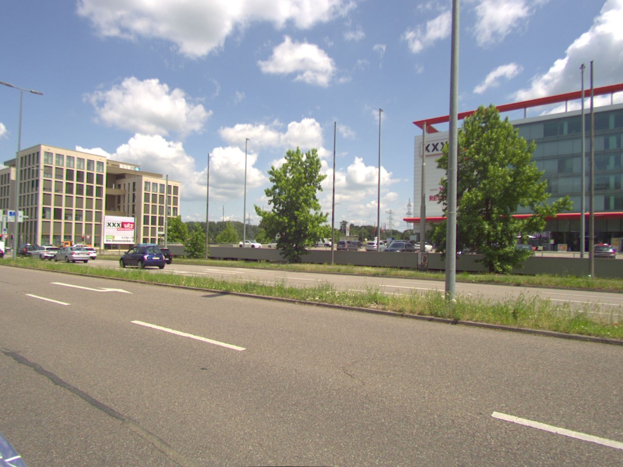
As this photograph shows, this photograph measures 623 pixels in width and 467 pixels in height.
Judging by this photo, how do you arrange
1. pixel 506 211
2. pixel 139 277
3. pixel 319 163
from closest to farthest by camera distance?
1. pixel 139 277
2. pixel 506 211
3. pixel 319 163

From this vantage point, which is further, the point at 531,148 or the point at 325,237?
the point at 325,237

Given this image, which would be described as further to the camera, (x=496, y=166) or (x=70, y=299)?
(x=496, y=166)

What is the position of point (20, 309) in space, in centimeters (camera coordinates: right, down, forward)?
(-646, 163, 827)

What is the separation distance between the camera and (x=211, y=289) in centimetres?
1125

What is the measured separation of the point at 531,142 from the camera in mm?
23389

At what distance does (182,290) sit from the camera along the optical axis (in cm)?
1172

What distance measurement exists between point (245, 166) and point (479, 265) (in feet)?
92.0

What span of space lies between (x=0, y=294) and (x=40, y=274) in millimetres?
8503

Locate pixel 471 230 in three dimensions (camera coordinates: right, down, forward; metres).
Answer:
(9.39, -0.14, 23.50)

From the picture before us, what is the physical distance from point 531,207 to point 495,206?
11.2 ft

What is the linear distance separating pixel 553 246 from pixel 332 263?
59618mm

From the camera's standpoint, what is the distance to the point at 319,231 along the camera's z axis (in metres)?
33.3

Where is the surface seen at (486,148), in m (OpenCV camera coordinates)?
(10.29, -4.90, 23.60)

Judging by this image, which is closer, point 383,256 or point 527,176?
point 527,176

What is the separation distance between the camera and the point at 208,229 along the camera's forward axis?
41.3 m

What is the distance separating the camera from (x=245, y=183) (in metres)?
46.2

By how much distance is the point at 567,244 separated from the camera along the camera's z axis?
72019 mm

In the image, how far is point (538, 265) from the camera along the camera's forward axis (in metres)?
28.2

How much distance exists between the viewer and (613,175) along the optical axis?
68997 millimetres

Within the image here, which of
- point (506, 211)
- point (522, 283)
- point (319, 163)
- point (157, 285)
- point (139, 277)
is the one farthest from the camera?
point (319, 163)

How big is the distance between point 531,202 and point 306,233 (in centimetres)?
1670

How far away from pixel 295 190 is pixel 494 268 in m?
16.0
